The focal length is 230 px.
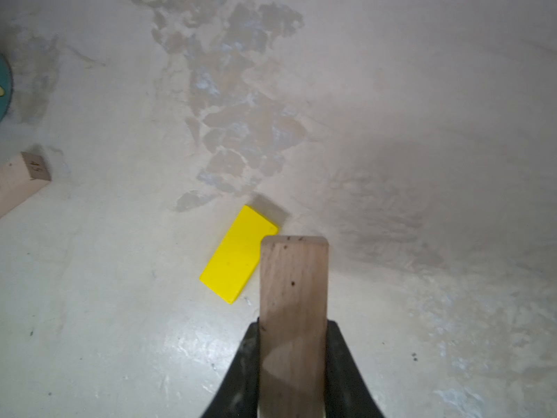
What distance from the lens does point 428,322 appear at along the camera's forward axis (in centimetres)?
15.8

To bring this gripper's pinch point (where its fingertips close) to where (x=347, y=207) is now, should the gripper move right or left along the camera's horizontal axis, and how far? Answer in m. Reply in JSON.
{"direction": "right", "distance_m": 0.047}

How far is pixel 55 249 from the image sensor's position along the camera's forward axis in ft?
0.690

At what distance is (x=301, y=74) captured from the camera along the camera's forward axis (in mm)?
180

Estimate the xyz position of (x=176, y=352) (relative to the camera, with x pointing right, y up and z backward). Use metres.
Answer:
(-0.078, -0.104, -0.188)

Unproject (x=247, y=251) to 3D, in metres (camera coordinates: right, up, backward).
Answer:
(-0.021, -0.028, -0.166)

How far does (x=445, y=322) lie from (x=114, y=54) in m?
0.328

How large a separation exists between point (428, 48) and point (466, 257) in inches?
5.66

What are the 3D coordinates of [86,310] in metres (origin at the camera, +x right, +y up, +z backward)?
(-0.156, -0.078, -0.203)

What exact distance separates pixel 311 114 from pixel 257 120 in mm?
42

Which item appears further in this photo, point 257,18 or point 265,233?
point 257,18

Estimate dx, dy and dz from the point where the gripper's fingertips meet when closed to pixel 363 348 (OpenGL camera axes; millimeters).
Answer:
(57, -43, -70)

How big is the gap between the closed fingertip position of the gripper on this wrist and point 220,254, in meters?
0.089

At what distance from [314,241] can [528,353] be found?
18.2 centimetres

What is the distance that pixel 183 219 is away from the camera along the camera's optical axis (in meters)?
0.191

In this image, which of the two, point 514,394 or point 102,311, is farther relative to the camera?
point 102,311

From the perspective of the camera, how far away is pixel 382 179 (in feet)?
0.547

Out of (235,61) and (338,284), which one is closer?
(338,284)

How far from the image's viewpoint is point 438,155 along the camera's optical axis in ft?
0.528

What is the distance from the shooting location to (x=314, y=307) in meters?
0.081

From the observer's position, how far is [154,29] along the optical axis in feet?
0.669

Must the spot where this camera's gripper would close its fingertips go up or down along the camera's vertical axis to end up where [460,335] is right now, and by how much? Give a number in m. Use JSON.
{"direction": "down", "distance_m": 0.031}

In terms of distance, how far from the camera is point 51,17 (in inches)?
8.76

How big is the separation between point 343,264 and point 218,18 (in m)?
0.209

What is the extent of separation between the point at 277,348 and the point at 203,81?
19.1 cm
